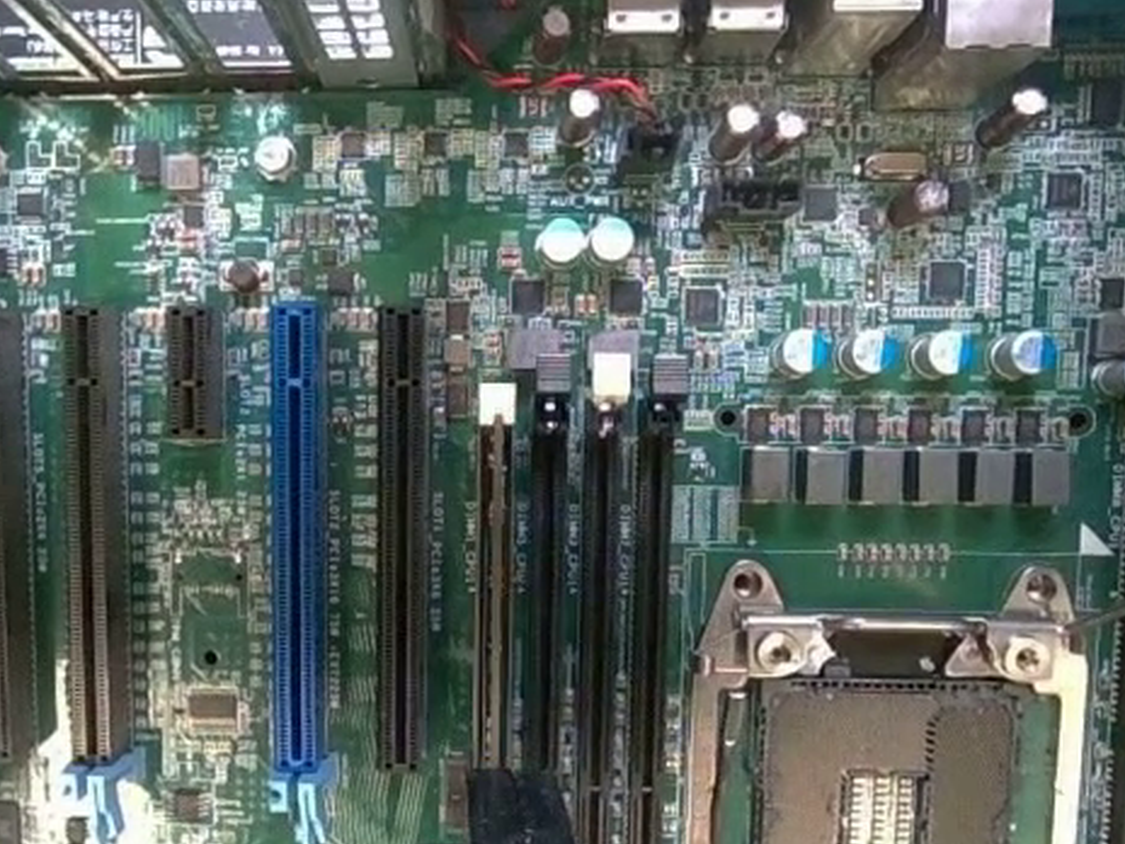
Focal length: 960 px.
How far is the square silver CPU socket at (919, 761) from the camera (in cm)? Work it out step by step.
Physical size ≈ 7.5 cm
Opposite edges: (695, 755), (1080, 767)
Apparent size = √((1080 - 695)² + (767 - 755)²) = 385 px
Depth = focal length · physical size / apparent size = 960 · 7.5 / 385 = 18.7 cm
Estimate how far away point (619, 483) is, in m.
0.183
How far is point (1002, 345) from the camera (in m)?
0.177
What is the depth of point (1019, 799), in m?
0.187
